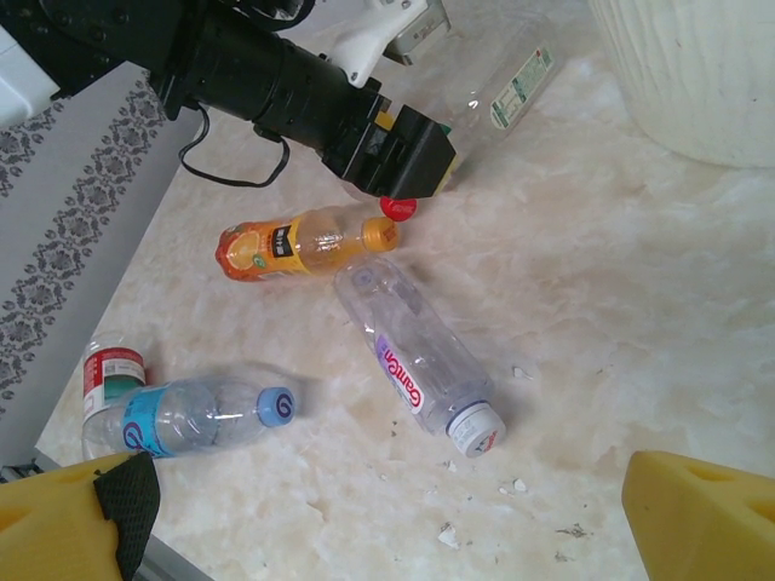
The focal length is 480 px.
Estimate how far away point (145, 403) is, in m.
0.423
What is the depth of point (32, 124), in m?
0.695
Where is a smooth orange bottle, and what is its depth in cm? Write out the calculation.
Pixel: (297, 246)
Edges: (302, 214), (313, 273)
Size in the image = √((313 - 302)² + (273 - 214)²) = 60 px
Physical size ≈ 5.5 cm
Distance from the camera = focal length × physical size / size in the image = 480 × 5.5 / 60 = 44.0 cm
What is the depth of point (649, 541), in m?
0.086
